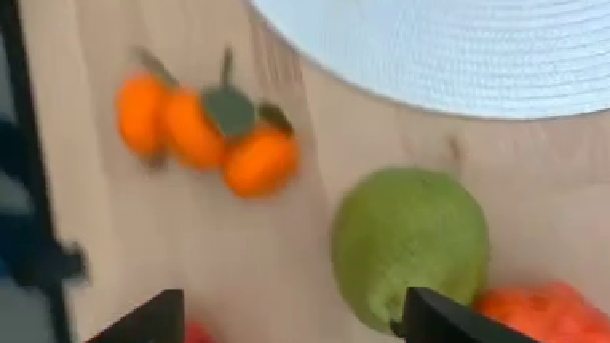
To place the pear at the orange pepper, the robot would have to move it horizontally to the right in the image.
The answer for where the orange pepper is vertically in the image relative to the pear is down.
